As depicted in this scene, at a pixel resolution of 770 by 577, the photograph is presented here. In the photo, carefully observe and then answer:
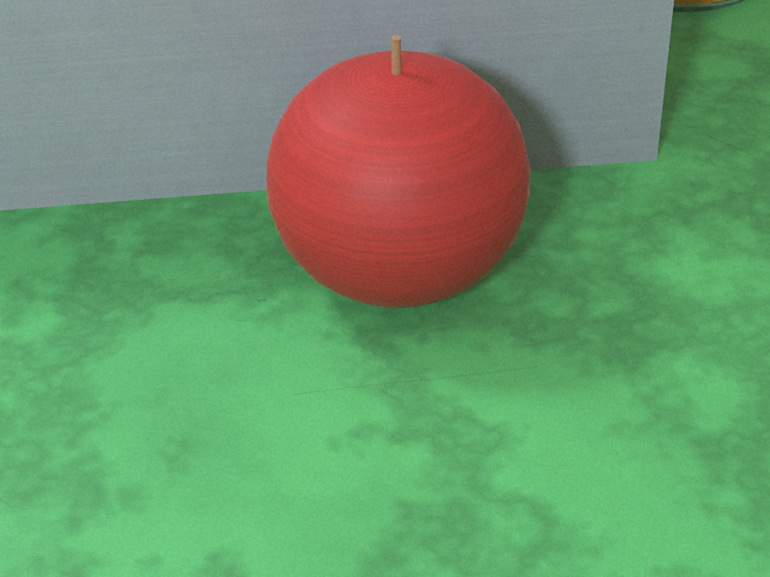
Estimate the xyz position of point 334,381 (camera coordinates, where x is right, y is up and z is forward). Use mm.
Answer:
(-13, -24, 407)

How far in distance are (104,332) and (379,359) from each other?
0.076 meters

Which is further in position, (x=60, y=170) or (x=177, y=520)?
(x=60, y=170)

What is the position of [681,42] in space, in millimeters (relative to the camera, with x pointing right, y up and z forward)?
(104, 87, 547)

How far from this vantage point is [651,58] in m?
0.465

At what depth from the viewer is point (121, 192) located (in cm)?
47.2

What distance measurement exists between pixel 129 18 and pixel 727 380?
19.2cm

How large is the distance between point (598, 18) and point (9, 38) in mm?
169

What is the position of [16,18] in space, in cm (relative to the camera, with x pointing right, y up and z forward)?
(-10.3, 7.6, 43.3)

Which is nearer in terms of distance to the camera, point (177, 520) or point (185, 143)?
point (177, 520)

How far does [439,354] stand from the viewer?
414 millimetres

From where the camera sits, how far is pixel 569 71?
0.464m

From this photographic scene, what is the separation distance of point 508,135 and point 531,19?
6.3 cm

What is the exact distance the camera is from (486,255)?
0.405 meters

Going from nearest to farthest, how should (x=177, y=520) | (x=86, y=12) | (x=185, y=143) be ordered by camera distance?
(x=177, y=520) < (x=86, y=12) < (x=185, y=143)

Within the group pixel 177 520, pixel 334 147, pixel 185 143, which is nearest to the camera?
pixel 177 520

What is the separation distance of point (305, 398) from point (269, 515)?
0.138 ft

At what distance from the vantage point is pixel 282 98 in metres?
0.459

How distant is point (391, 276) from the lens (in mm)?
398

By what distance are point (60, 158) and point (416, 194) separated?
130 mm

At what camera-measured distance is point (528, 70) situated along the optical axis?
46.2 centimetres

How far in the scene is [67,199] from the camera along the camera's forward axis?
47.2cm
